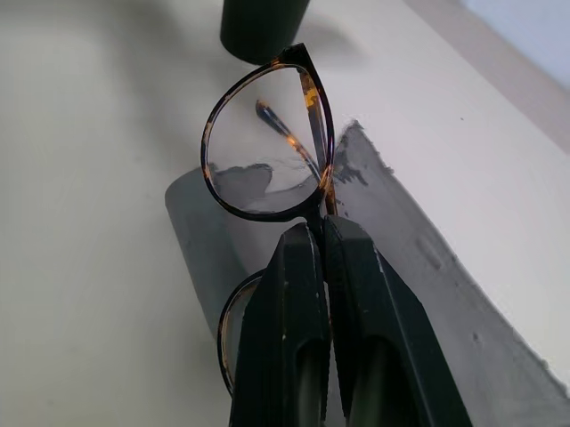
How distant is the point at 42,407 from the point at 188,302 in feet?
0.189

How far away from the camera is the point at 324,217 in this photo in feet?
0.310

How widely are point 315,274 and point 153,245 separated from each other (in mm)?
109

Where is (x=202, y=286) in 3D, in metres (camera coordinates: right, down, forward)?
(-0.034, 0.032, 0.152)

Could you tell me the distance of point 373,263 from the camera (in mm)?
72

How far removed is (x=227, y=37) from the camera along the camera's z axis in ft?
0.911

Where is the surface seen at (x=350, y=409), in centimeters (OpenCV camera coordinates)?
(1.3, 3.8, 6.7)

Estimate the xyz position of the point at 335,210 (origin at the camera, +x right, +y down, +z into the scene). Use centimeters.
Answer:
(1.8, -0.1, 11.6)

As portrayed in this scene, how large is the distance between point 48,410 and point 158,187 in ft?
0.335

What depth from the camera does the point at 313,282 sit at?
0.224ft

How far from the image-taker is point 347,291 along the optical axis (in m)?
0.066

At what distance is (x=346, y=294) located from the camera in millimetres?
66

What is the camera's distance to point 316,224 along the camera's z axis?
0.096 m

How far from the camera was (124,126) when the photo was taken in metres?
0.196

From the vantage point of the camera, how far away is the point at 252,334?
0.062 meters
